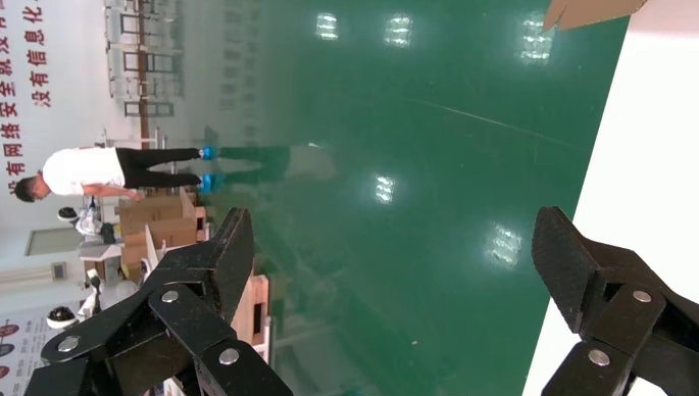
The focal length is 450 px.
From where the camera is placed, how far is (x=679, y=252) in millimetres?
268

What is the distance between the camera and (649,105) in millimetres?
274

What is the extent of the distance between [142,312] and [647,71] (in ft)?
1.019

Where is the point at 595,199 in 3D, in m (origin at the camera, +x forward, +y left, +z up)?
(0.313, -0.178, -0.001)

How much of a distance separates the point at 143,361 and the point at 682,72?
31.3 cm

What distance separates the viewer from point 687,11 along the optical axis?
25.2 centimetres

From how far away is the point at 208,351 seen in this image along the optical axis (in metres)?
0.088

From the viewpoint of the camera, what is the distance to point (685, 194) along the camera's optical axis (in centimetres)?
26.2

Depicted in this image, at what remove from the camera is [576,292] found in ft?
0.401

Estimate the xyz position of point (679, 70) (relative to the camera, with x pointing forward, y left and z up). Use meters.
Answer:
(0.258, -0.200, 0.077)

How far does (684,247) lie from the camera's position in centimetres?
26.5

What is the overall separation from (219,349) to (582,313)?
0.097 metres

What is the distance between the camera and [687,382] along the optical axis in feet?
0.309

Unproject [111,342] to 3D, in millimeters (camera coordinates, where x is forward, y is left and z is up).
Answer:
(95, 50, -30)

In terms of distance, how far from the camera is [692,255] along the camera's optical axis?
0.261 meters
